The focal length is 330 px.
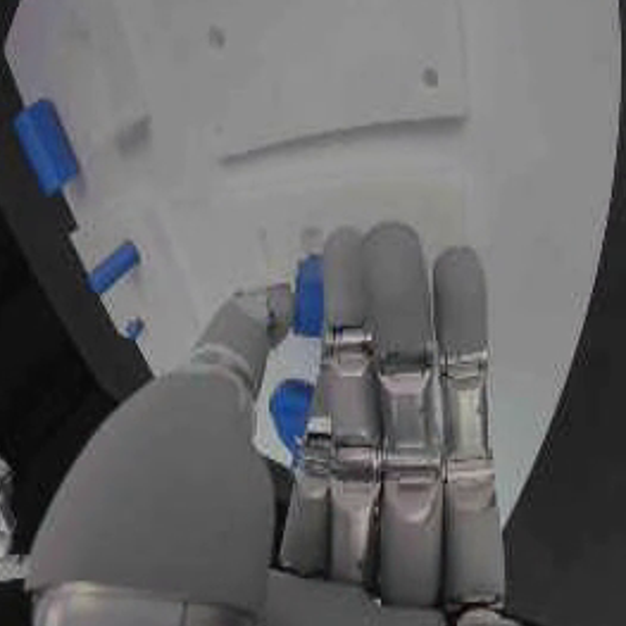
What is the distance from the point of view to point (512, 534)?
0.633 ft

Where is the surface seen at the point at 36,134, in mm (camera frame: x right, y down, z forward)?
(-199, -119, 178)

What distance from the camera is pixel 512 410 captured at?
0.138 meters

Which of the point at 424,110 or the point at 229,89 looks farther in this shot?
the point at 229,89

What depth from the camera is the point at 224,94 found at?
125mm

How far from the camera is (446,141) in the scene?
4.11 inches

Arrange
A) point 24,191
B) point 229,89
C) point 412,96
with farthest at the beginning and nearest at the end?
point 24,191, point 229,89, point 412,96

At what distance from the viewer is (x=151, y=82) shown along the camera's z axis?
0.475 ft

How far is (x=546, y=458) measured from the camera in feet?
0.485

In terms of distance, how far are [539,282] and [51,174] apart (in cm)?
30.5

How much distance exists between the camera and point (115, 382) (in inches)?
20.72

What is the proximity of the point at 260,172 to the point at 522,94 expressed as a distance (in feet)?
0.354

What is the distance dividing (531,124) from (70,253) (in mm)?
444

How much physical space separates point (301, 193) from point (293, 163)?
13 millimetres

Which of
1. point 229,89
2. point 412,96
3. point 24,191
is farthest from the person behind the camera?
point 24,191

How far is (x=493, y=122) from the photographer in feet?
0.307

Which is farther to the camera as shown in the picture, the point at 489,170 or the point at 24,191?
the point at 24,191

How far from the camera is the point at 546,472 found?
5.99 inches

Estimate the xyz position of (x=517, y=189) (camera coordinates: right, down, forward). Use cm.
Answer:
(7.0, -3.6, 9.9)

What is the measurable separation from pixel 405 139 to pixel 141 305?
22.9 cm

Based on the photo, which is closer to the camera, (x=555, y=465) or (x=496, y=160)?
(x=496, y=160)

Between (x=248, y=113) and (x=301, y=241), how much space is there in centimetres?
4.9

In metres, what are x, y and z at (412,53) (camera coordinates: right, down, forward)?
(0.031, -0.064, 0.089)
